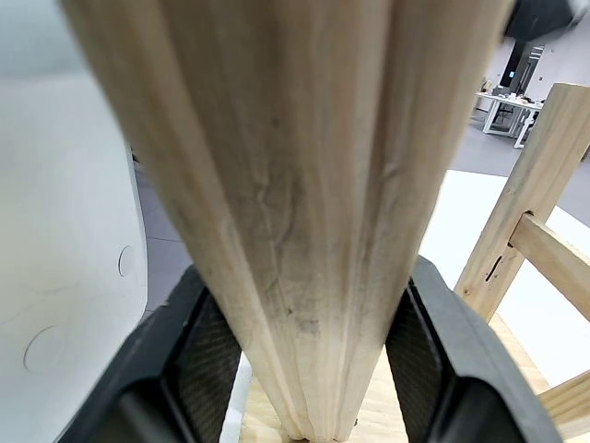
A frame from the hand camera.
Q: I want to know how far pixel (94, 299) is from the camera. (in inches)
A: about 6.0 in
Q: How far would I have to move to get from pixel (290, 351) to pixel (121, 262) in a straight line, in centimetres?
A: about 14.7 cm
